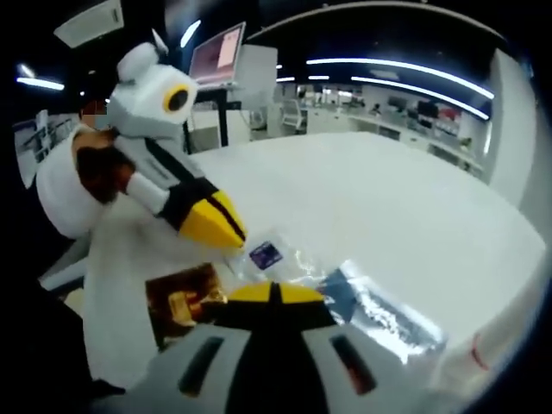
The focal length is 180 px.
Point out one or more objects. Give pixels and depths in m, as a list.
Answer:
- dark blue label (267, 256): 0.155 m
- silvery foil packet (379, 315): 0.096 m
- brown packet (181, 302): 0.107 m

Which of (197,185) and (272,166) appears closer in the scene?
(197,185)

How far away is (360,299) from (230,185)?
229mm

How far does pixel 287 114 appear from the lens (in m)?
3.106

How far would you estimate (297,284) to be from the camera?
0.428 ft

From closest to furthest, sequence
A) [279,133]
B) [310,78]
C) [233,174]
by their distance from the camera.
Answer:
1. [233,174]
2. [279,133]
3. [310,78]

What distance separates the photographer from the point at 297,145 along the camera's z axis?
1.592 feet

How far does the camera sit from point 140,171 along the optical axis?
10.4cm

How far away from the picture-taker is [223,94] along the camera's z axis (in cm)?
60.8

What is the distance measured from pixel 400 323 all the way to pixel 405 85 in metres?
5.401

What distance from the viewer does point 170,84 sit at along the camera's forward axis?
105 mm

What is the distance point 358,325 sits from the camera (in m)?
0.092

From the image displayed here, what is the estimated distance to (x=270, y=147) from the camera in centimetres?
46.8

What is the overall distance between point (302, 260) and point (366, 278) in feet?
0.197

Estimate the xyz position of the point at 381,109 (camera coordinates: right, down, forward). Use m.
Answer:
(2.898, -2.580, 3.829)

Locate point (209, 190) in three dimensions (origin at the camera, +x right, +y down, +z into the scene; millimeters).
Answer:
(-59, -13, 152)

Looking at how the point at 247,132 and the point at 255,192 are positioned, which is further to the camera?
the point at 247,132

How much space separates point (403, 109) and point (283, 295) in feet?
17.771
